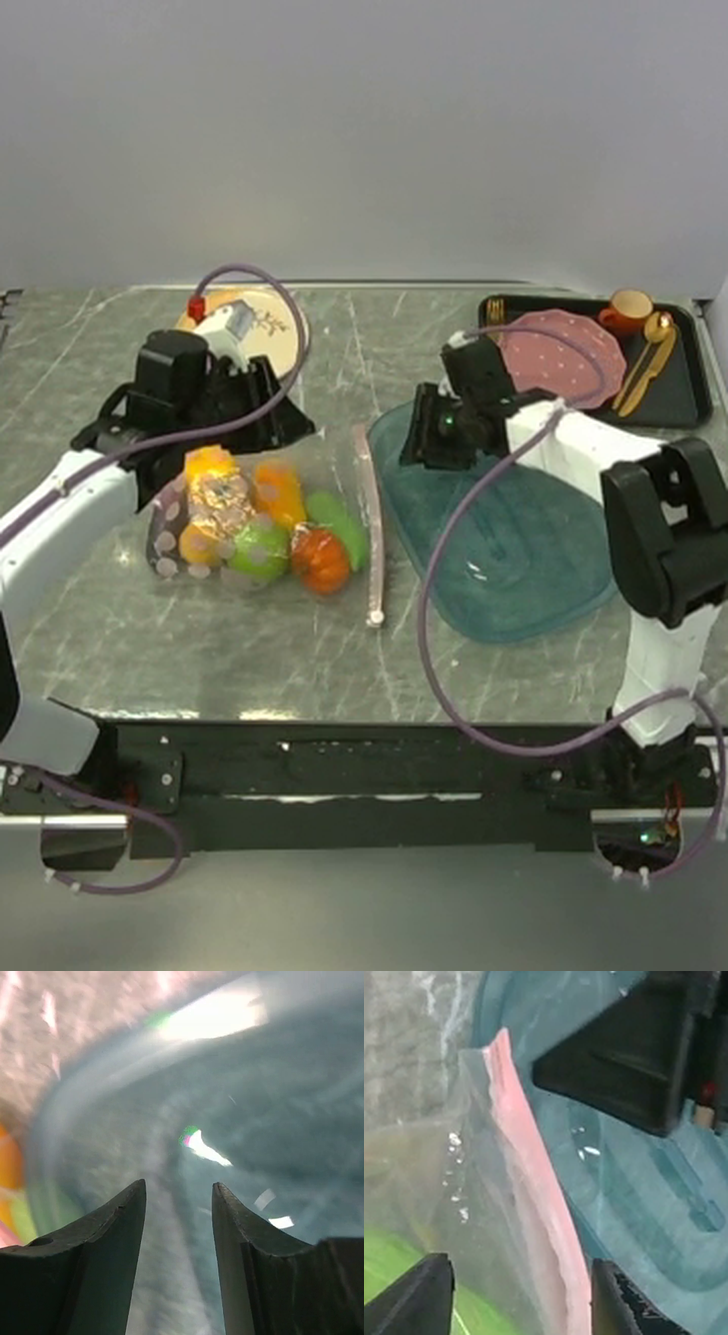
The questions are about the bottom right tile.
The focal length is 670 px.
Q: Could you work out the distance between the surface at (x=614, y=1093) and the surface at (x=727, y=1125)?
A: 5.1cm
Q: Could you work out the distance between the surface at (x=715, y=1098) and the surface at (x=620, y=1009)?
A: 5.5cm
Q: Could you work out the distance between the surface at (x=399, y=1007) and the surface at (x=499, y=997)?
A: 8.1cm
